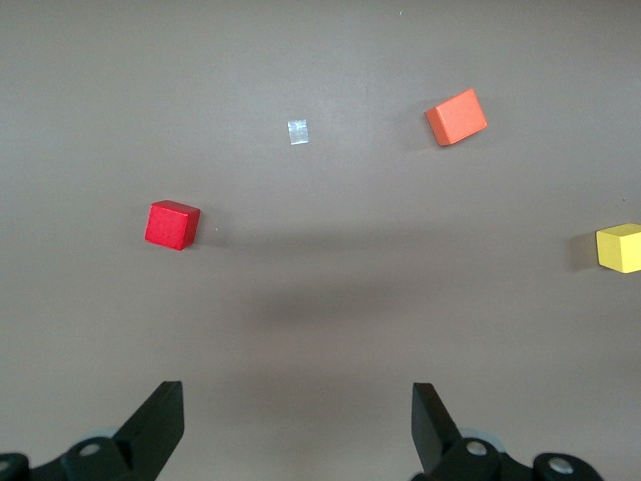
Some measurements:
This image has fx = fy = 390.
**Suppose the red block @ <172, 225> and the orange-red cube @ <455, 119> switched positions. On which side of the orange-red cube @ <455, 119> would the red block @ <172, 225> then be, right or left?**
right

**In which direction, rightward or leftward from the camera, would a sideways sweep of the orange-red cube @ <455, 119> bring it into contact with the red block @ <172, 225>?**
leftward

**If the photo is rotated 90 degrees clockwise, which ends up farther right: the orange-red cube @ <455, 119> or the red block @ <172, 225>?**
the orange-red cube

